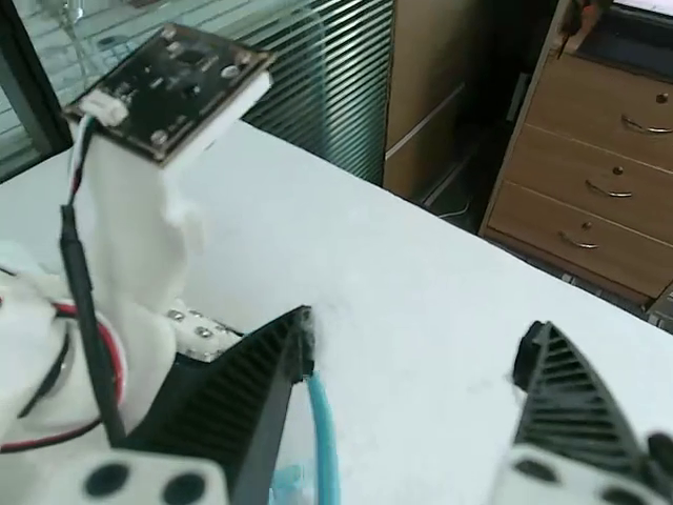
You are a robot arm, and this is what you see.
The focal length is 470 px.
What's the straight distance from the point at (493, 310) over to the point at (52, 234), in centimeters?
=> 48.4 centimeters
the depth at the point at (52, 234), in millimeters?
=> 531 millimeters
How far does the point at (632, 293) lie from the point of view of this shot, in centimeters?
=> 133.7 centimeters
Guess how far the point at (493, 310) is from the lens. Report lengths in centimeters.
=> 46.5 centimeters
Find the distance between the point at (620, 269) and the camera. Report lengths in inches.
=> 51.7 inches
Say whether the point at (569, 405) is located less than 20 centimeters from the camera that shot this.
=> Yes
